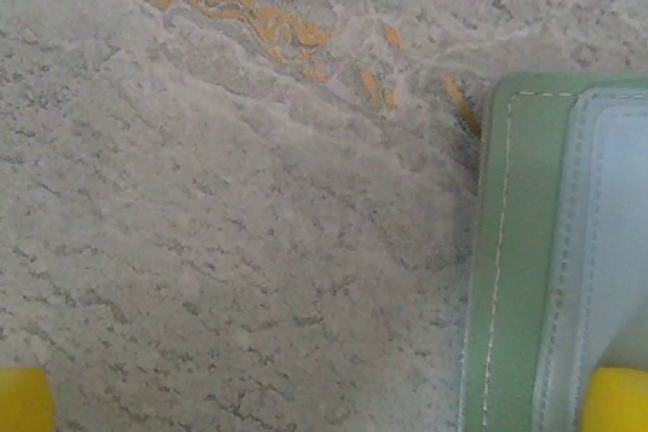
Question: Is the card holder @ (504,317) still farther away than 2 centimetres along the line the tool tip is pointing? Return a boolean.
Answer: False

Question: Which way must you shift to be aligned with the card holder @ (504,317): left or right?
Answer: The card holder @ (504,317)? right.

